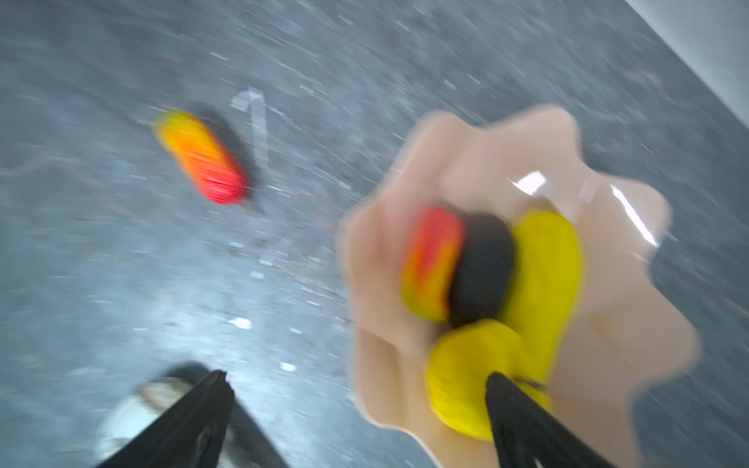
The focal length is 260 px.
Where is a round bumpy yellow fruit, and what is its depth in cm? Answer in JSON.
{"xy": [480, 350], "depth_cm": 17.2}
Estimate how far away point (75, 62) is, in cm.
23.2
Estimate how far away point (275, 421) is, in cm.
21.6
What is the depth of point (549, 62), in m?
0.280
